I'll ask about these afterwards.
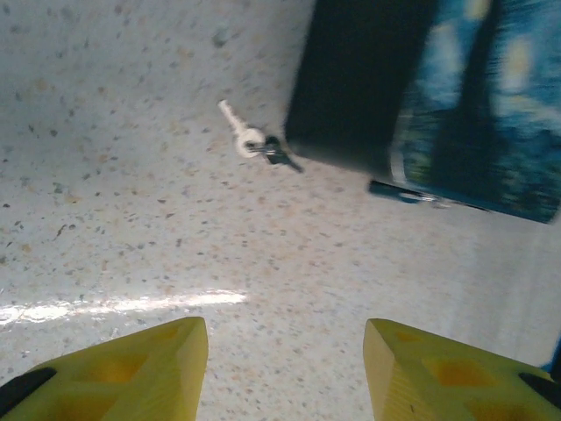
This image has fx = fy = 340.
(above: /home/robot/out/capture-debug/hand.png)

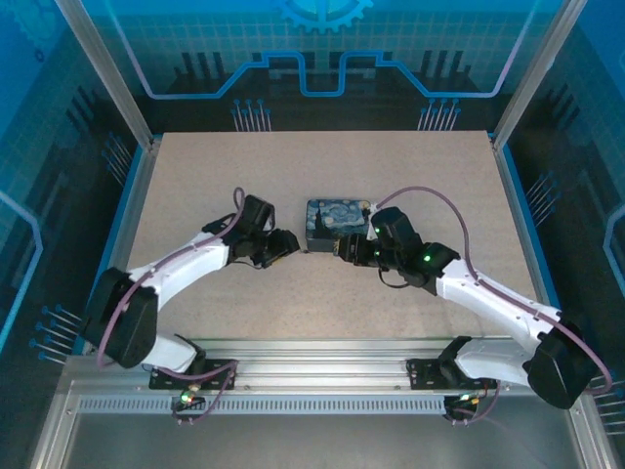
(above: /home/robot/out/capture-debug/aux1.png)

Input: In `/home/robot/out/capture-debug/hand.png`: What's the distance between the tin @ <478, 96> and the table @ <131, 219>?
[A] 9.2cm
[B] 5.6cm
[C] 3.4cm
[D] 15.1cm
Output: [D]
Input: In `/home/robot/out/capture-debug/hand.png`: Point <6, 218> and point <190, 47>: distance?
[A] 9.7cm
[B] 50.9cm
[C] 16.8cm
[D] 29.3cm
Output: [A]
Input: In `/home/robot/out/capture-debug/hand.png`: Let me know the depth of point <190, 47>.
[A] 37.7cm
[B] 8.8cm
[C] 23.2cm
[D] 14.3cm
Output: [D]
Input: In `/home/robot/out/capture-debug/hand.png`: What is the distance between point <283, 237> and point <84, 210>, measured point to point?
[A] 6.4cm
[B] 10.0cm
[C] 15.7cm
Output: [B]
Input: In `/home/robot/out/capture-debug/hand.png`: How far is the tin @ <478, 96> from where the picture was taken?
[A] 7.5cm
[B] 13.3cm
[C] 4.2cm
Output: [B]
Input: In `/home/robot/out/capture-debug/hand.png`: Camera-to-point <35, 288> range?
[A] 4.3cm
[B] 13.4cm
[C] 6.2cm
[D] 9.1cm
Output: [B]
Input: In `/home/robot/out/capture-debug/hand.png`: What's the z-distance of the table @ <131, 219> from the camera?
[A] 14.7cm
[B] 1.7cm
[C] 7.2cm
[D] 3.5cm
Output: [A]
